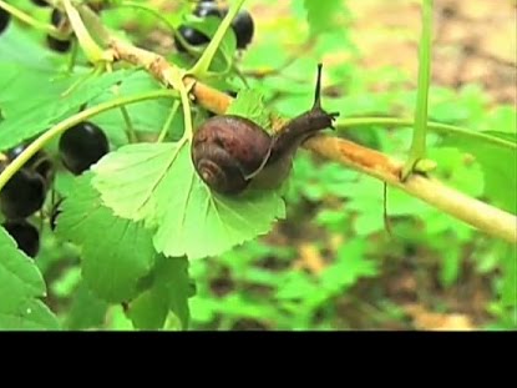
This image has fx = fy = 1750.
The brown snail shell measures 15 mm across.
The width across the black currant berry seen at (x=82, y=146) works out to 10 mm.
